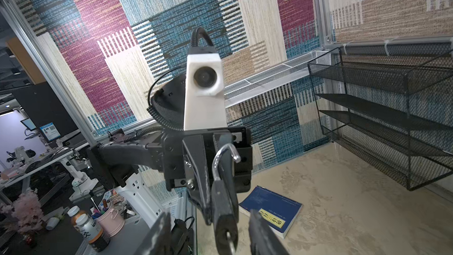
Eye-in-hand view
With respect to the picture, does the silver key at [233, 254] head down or up to reach the black padlock at [223, 211]?
Answer:
Up.
Judging by the picture, is the gripper right of the silver key at [233, 254] or left of it?
Answer:
Left.
